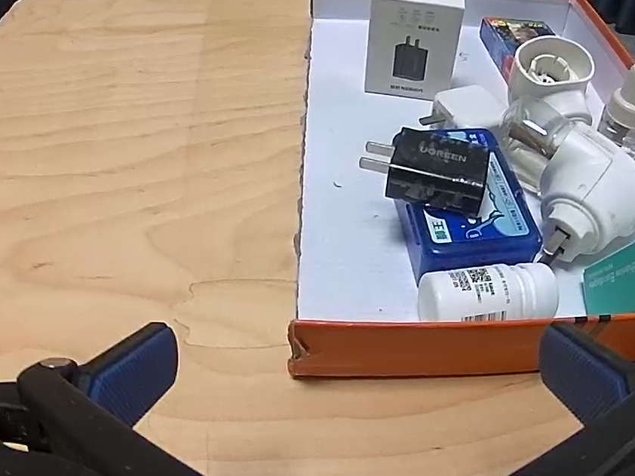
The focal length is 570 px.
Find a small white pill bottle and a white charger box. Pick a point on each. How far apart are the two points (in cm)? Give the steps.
Small white pill bottle: pixel (486, 293), depth ≈ 20.1 cm
White charger box: pixel (414, 38), depth ≈ 30.1 cm
Offset across the image ≈ 12.5 cm
Depth offset = 30.1 − 20.1 = 10.0 cm
Total distance = √(offset across the image² + depth offset²) = √(12.5² + 10.0²) = 16.0 cm
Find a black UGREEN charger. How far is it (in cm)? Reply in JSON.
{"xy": [438, 165], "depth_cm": 22.4}
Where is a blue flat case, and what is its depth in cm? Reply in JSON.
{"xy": [464, 225], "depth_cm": 22.4}
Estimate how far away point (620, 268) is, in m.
0.200
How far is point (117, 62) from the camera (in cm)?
35.4
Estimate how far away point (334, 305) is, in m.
0.225
